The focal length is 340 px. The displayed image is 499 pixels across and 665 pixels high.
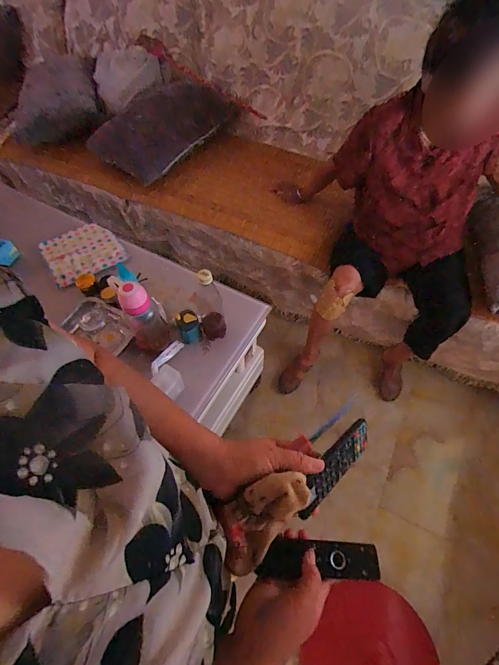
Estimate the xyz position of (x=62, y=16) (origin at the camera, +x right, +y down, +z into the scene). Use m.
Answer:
(-1.100, -1.860, 1.992)

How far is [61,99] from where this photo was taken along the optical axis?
174.7 cm

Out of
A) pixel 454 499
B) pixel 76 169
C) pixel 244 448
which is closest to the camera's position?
pixel 244 448

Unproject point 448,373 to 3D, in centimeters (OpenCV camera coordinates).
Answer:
(80.8, 16.7, 137.3)

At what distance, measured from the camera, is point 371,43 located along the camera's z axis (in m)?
1.319

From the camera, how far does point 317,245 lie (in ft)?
4.369

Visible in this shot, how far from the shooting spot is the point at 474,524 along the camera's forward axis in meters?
1.179

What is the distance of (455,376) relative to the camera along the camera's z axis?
1.363m

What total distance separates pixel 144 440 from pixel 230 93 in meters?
1.947

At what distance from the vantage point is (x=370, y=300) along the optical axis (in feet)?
4.267

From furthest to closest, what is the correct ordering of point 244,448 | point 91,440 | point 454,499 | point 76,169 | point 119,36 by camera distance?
point 119,36
point 76,169
point 454,499
point 244,448
point 91,440

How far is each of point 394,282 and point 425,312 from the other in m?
0.171

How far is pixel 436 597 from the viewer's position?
42.99 inches

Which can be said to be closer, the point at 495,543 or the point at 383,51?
the point at 495,543

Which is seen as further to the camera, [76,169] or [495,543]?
[76,169]

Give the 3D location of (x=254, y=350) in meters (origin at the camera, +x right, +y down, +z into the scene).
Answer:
(0.019, 0.064, 1.196)

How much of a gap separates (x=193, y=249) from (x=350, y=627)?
4.939 ft

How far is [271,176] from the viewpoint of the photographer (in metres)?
1.485

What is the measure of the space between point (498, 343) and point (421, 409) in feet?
1.305

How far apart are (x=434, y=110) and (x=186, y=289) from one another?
0.815 meters

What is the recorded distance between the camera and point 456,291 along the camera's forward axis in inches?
46.48

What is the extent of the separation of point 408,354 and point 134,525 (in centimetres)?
139.7

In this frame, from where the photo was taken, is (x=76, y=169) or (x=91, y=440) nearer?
(x=91, y=440)
